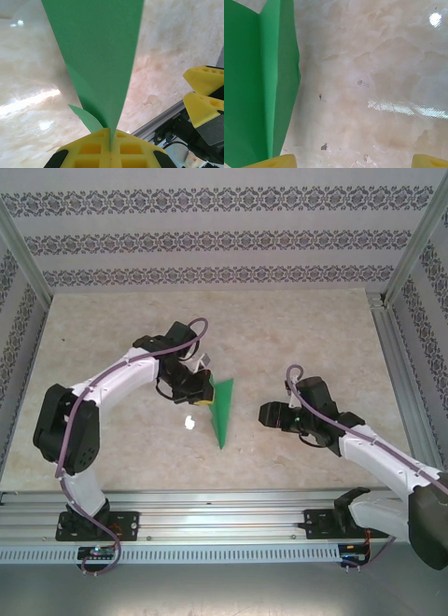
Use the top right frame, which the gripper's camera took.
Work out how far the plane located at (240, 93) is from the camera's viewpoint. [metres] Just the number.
0.160
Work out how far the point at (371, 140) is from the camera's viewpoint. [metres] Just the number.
0.176
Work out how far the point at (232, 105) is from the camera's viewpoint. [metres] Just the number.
0.157
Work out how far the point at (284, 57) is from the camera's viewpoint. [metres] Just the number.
0.154
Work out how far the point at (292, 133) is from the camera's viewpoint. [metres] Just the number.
0.238
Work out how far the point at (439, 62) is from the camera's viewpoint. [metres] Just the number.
0.150
